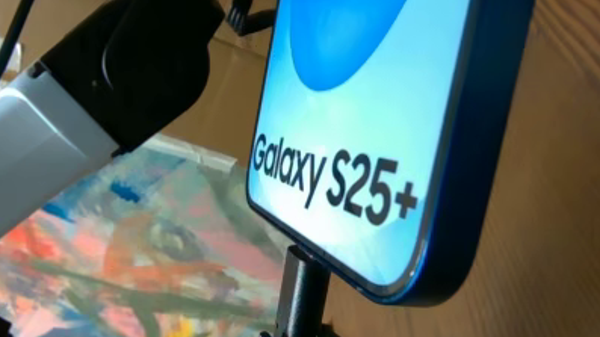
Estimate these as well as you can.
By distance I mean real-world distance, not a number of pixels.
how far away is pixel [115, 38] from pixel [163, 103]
3.4 cm.
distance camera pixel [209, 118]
83.2 cm.
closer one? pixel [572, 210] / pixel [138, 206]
Pixel [572, 210].
